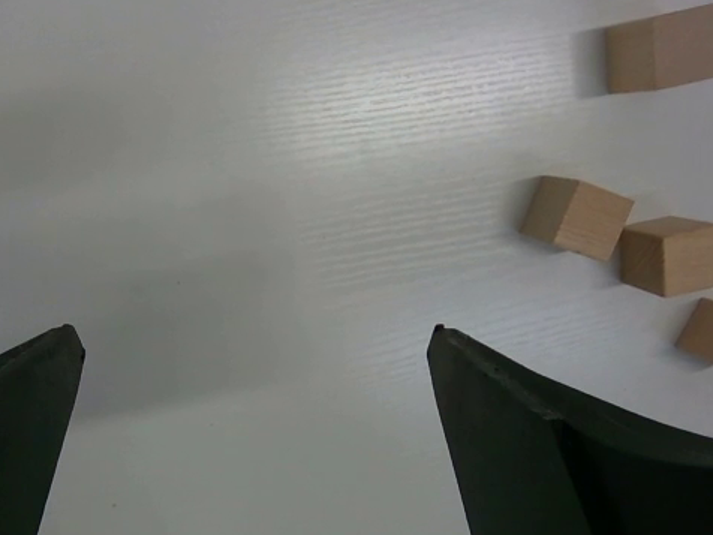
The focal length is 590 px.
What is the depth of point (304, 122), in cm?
25.8
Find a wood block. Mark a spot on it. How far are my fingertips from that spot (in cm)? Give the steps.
Where the fingertips would meet: at (251, 342), depth ~ 14.9 cm
Wood block: at (659, 51), depth ~ 24.0 cm
Forward = object depth - fingertip depth = 24.0 - 14.9 = 9.1 cm
Right of the fingertips ~ 16.4 cm
Down from the fingertips ~ -10.8 cm
Distance = sqrt(forward**2 + right**2 + down**2) = sqrt(9.1**2 + 16.4**2 + (-10.8)**2) = 21.6 cm
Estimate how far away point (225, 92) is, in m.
0.251
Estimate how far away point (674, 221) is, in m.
0.278
